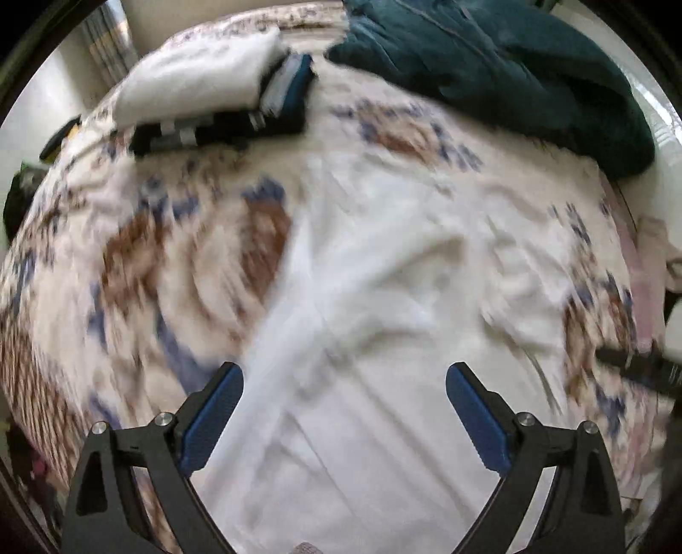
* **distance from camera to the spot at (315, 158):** 0.289 m
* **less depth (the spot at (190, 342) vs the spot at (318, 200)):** The spot at (190, 342)
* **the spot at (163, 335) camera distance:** 0.212 m
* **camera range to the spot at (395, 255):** 0.249 m
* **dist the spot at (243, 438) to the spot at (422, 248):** 0.243 m
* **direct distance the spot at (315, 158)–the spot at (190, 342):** 0.247 m
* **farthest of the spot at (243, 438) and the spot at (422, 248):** The spot at (422, 248)
